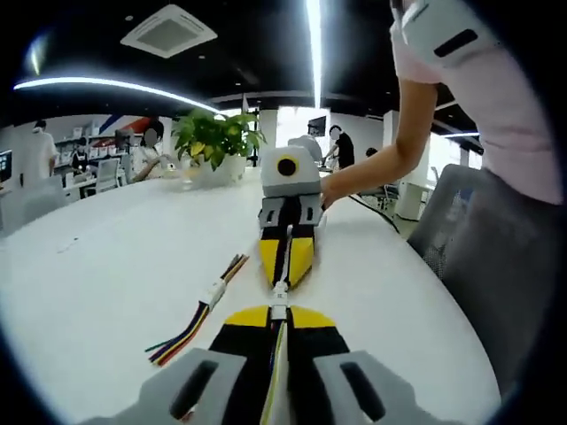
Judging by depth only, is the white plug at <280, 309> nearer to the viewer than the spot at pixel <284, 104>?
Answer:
Yes.
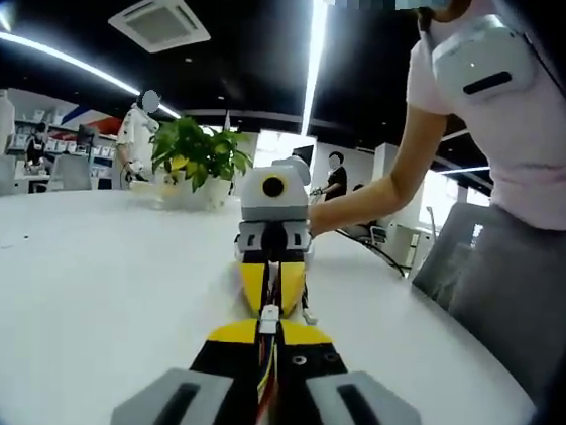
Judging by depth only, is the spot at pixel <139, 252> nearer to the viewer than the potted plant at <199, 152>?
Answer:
Yes.
